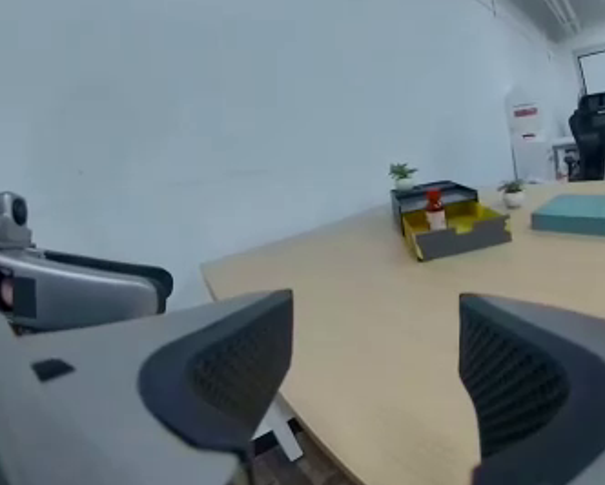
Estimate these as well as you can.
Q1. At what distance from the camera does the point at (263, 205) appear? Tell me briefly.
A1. It's about 89.3 centimetres away.

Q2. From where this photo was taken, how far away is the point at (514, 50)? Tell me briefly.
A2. The depth is 181.3 centimetres.

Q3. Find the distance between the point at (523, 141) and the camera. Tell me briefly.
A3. Depth: 170.5 centimetres.

